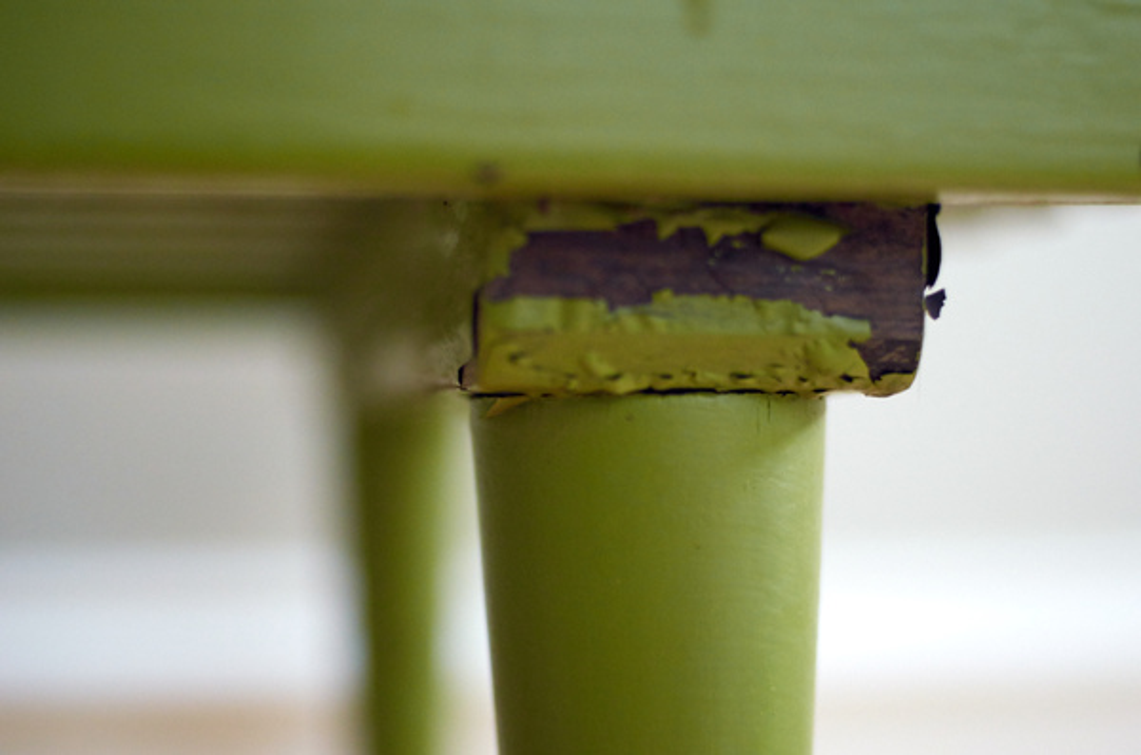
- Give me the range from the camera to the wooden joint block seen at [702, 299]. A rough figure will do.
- 18 cm
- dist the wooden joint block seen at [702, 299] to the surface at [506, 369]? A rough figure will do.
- 2 cm
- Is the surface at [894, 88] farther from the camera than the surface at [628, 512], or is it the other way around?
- the surface at [628, 512]
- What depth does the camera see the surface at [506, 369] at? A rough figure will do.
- 18 cm
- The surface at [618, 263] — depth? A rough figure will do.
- 17 cm
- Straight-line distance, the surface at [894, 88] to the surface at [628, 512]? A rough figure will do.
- 6 cm
